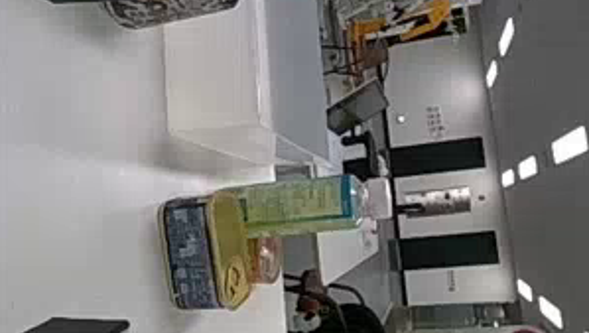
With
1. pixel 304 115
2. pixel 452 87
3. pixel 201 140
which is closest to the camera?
pixel 201 140

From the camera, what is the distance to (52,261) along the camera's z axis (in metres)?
0.265

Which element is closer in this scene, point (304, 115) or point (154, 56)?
point (154, 56)

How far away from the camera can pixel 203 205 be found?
1.169ft

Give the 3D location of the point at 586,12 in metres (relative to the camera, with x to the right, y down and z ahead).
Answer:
(2.856, -1.511, 3.871)

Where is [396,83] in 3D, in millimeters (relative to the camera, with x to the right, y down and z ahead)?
(1729, -1395, 7036)

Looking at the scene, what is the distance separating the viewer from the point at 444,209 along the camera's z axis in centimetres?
715.3

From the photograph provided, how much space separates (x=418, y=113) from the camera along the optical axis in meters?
7.027

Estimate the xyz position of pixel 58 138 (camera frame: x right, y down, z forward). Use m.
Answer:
(-0.145, -0.017, 0.278)

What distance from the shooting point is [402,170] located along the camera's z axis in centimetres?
719.8

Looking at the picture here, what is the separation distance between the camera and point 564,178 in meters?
4.928

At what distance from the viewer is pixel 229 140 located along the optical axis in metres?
0.424

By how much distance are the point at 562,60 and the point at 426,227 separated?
3.618m

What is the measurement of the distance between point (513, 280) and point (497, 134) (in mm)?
2557

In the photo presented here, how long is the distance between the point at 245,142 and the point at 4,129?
21.5 centimetres

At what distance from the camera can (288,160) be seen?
54.6cm

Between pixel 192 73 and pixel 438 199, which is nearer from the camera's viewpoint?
pixel 192 73

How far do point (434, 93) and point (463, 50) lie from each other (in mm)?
849

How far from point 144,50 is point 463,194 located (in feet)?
24.126

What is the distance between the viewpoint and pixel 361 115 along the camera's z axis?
162.1 cm

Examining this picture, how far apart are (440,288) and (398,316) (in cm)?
91.5

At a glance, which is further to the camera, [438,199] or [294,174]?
[438,199]

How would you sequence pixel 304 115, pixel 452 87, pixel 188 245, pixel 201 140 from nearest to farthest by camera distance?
pixel 188 245, pixel 201 140, pixel 304 115, pixel 452 87
